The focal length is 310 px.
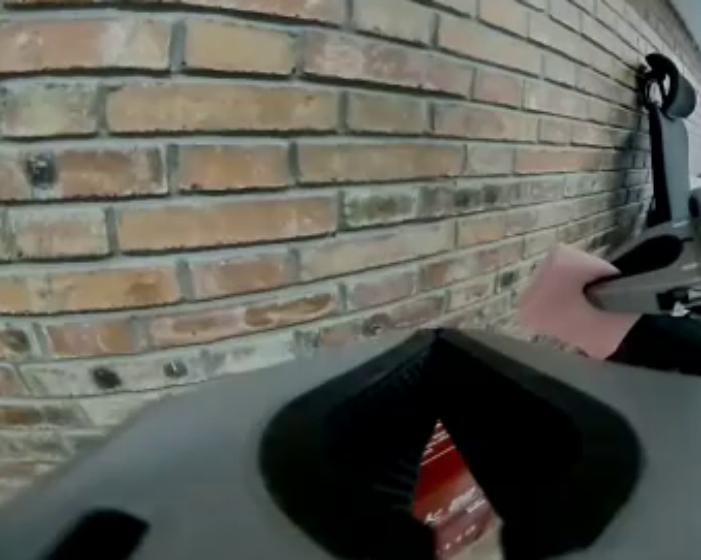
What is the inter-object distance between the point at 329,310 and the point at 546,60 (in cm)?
54.4

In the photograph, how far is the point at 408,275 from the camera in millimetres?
458

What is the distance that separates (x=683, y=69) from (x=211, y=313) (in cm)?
172.4

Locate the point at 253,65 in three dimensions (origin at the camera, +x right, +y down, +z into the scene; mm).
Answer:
(-107, -201, 260)

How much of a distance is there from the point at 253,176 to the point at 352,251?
0.153 m

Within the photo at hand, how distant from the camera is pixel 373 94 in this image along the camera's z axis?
0.313m

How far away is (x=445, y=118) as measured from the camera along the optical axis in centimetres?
36.1

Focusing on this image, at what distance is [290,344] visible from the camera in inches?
17.05

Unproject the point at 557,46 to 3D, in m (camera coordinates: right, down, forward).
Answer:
(0.358, -0.399, 0.362)

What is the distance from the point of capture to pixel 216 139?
0.285 metres

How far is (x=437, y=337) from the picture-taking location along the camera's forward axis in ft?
0.358

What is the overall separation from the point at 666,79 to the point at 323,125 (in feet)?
3.144

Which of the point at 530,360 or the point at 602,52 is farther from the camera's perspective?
the point at 602,52

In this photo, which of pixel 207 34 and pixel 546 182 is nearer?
pixel 207 34

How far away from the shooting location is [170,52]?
0.754ft

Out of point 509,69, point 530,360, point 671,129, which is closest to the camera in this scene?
point 530,360

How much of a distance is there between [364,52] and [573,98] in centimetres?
46.0

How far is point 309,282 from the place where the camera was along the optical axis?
40.0 cm

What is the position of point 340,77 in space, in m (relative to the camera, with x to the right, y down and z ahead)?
(-0.020, -0.215, 0.292)

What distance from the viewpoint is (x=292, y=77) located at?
0.279m

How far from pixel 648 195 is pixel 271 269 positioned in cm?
123.1

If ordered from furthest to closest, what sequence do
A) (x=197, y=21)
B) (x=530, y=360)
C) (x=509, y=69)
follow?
(x=509, y=69), (x=197, y=21), (x=530, y=360)

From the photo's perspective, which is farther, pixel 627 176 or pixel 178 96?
pixel 627 176
